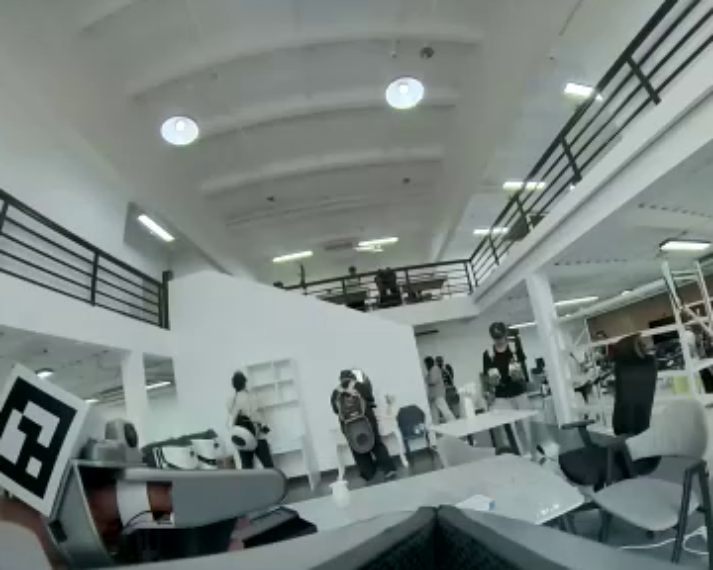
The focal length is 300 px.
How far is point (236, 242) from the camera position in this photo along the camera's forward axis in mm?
8798

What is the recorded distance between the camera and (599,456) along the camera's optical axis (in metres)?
1.195

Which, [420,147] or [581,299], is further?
[420,147]

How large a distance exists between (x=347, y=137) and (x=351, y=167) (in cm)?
83.6

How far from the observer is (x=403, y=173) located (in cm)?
763.5

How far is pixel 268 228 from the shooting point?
29.134ft

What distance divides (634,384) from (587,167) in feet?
9.873

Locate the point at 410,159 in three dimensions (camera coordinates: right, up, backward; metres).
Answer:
(1.194, 3.062, -7.212)

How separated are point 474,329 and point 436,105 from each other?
512.3cm

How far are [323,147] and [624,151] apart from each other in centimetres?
585.0

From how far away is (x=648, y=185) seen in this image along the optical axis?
1.884 meters

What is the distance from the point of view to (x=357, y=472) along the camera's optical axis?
13.126ft

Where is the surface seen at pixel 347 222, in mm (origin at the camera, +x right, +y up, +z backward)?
(-282, 1838, -9203)

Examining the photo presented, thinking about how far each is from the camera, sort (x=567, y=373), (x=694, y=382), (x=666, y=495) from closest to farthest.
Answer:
(x=666, y=495)
(x=694, y=382)
(x=567, y=373)

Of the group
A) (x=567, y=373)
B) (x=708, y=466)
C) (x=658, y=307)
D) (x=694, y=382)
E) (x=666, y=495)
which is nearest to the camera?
(x=708, y=466)

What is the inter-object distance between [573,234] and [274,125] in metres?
5.712

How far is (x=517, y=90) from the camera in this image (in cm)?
411.3

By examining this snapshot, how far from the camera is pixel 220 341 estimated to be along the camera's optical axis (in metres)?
4.846

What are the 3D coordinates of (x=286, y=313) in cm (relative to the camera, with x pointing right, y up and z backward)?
(-113.6, -43.8, -495.1)

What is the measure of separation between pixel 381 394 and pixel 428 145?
571.7 centimetres

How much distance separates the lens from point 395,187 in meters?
8.070

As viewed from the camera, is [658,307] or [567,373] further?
[658,307]

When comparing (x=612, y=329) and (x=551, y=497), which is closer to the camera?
(x=551, y=497)
